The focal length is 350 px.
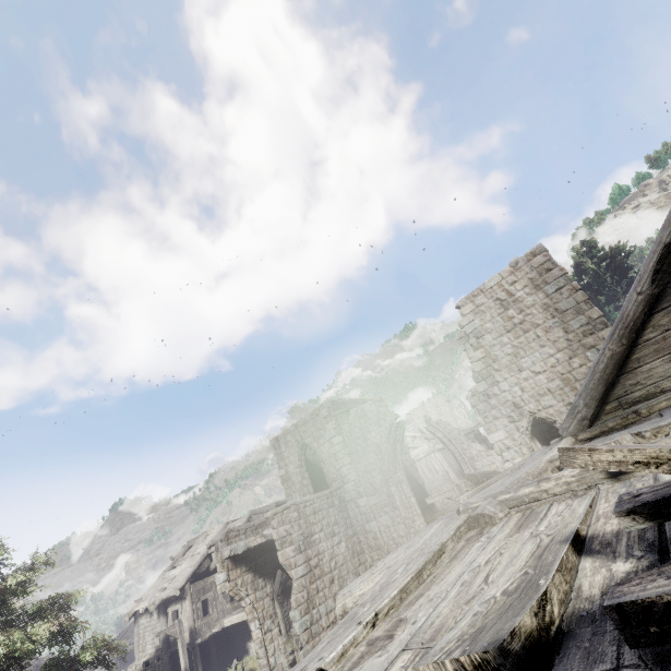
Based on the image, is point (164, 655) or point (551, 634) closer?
point (551, 634)

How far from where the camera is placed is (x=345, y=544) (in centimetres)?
1702

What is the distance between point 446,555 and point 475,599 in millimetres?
1246

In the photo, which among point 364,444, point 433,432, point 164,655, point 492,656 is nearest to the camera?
point 492,656

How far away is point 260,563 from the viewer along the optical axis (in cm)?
1694

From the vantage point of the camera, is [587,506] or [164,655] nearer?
[587,506]

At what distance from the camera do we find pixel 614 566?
1.68 meters

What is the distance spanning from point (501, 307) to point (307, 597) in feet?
48.2

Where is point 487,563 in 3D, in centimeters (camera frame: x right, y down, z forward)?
(107, 162, 246)

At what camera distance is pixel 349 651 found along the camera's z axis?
2039 millimetres

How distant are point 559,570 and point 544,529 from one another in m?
0.94

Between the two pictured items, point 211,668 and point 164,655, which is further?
point 211,668

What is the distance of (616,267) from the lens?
4816 centimetres

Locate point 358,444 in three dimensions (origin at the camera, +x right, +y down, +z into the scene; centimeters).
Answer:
(125, 602, 1908)

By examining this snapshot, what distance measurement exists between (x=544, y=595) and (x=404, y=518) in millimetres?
17152

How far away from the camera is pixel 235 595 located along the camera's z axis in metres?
15.5

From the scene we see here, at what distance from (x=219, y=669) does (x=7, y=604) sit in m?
16.5

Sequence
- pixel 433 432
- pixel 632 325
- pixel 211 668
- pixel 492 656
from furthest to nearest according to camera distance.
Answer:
pixel 211 668 > pixel 433 432 > pixel 632 325 > pixel 492 656

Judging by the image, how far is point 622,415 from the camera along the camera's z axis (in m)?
6.55

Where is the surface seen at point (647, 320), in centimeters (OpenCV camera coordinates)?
(581, -27, 652)

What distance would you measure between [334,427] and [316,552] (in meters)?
6.16

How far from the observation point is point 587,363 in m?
13.0

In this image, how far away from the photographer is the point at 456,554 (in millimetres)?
2956
